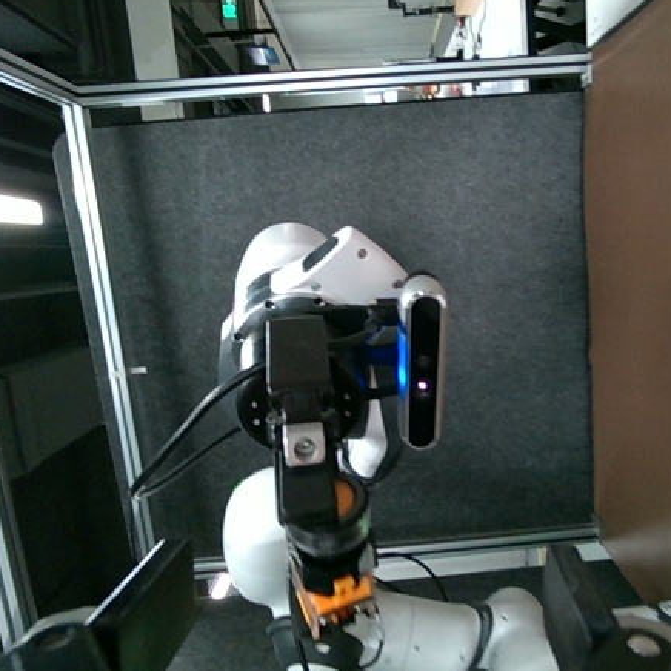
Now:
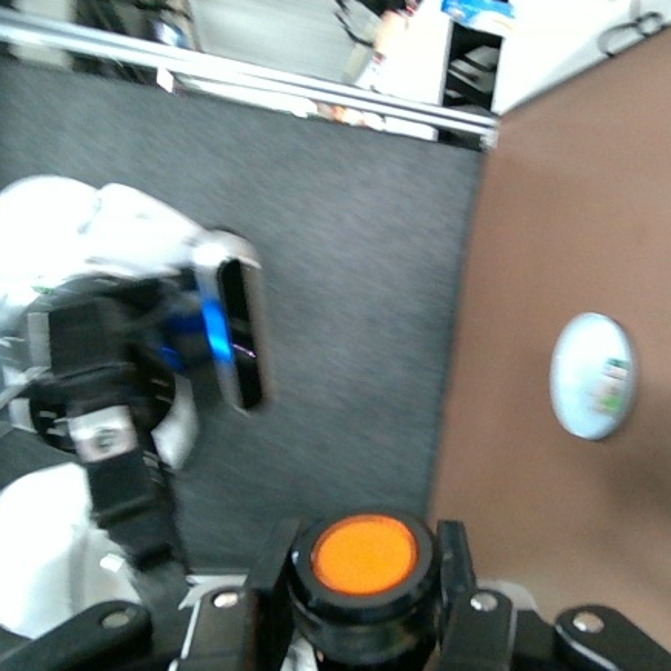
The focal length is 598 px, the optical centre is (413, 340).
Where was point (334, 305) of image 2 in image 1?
[463, 278]
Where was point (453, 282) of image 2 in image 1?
[576, 231]
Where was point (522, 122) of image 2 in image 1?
[618, 48]
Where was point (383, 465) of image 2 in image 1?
[539, 423]
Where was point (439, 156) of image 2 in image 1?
[538, 106]
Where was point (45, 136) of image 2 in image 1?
[183, 182]
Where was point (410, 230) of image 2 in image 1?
[522, 188]
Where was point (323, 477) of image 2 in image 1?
[483, 443]
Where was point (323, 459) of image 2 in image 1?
[480, 426]
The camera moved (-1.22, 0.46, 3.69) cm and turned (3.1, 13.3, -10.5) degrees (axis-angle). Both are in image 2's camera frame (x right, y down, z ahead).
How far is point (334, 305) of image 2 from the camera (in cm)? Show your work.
In image 1: (463, 278)
Lens distortion: small
With the camera's turn undone = (463, 278) rotated by (-3.1, -13.3, 10.5) degrees = (332, 308)
Parallax in y = 308 - 305 = 3 px, too small to triangulate
Depth: about 147.8 cm
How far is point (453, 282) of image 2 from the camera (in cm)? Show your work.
In image 1: (576, 231)
Lens distortion: small
With the camera's turn undone = (576, 231) rotated by (-3.1, -13.3, 10.5) degrees = (447, 285)
Parallax in x = 447 - 453 = -6 px, too small to triangulate
Depth: about 153.3 cm
